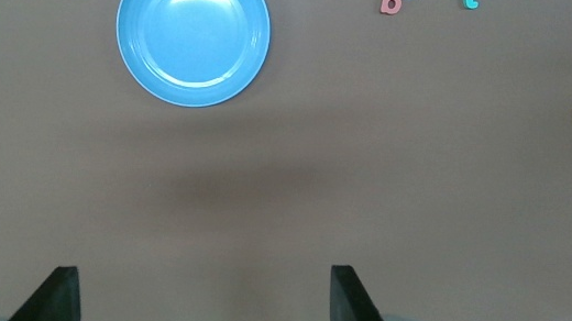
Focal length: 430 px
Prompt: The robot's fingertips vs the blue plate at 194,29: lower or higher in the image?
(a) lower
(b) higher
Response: (a)

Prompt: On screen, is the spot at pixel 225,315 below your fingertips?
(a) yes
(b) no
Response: (a)

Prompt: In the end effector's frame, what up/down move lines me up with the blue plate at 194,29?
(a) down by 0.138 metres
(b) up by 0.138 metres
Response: (b)

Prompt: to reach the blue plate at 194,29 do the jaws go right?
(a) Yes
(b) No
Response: (b)

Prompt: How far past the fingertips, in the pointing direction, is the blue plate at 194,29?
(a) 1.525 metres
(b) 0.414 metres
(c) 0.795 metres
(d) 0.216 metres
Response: (b)

